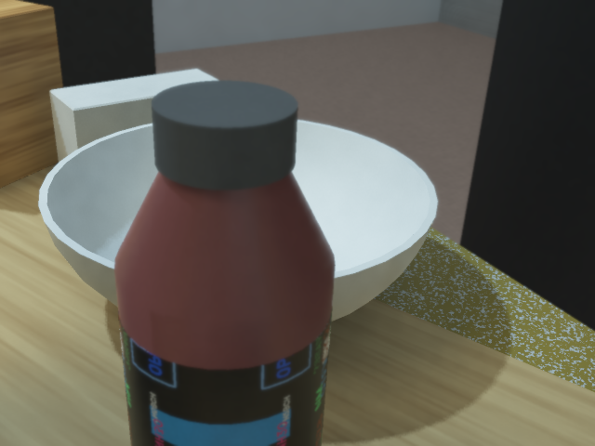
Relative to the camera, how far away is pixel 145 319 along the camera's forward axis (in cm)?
14.5

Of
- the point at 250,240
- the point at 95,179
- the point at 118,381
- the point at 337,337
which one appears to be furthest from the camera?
the point at 95,179

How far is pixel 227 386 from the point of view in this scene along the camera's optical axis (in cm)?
14.7

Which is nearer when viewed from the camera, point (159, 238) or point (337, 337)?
point (159, 238)

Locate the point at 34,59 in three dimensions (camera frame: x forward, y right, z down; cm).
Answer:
(37.4, -14.1, -8.8)

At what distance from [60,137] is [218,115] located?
263 millimetres

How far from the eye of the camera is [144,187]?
33.0 centimetres

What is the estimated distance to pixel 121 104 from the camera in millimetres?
358

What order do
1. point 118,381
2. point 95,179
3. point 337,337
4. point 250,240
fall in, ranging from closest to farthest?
1. point 250,240
2. point 118,381
3. point 337,337
4. point 95,179

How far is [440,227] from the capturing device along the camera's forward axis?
171.9cm

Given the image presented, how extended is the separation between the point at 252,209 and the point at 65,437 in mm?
127

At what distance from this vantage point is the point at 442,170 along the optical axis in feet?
6.658

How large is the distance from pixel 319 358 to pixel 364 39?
11.126 ft

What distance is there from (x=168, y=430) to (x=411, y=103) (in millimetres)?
2494

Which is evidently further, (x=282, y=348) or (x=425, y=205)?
(x=425, y=205)

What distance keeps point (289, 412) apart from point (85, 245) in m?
0.154

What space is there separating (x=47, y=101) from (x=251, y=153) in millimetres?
292

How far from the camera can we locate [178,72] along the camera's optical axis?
1.332ft

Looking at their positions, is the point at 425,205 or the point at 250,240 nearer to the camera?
the point at 250,240

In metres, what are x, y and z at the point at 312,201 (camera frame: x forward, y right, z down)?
(0.341, 0.008, -0.011)

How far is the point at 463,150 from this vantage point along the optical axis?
7.121ft

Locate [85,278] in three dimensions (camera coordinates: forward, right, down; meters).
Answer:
(0.241, -0.074, 0.019)

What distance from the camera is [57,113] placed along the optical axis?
368 mm
